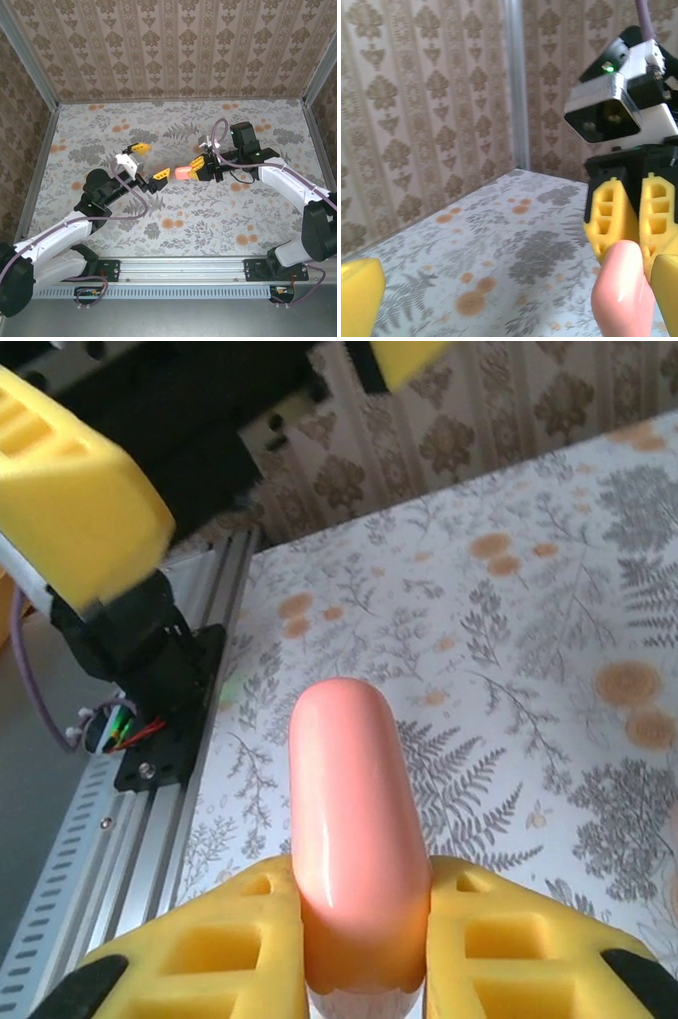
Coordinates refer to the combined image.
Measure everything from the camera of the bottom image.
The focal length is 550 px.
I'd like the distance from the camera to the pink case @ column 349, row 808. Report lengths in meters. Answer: 0.083 meters.
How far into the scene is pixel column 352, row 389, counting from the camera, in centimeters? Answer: 63.2 centimeters.
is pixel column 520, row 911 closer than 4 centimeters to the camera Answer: No.
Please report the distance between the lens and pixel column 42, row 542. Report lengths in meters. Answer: 0.108 meters.
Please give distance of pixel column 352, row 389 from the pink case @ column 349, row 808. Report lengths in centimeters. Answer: 65.3 centimeters.
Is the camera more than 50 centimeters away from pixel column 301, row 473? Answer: Yes.
